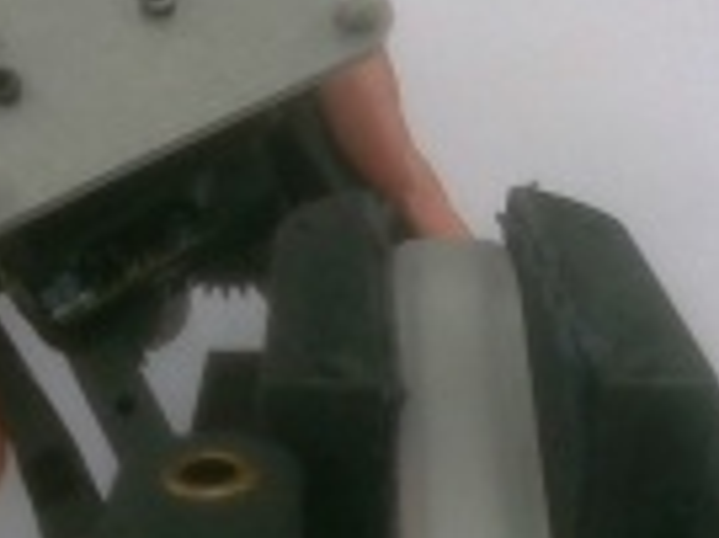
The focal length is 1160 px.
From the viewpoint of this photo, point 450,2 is 40.1 cm away.
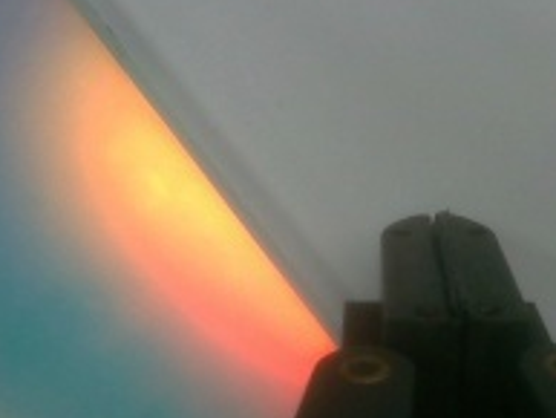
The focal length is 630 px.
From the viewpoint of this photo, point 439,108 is 13.2 cm away.
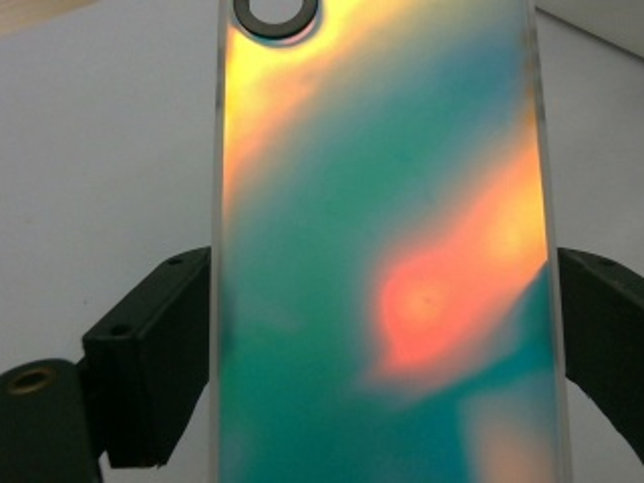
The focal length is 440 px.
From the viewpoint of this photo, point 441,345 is 7.8 cm away.
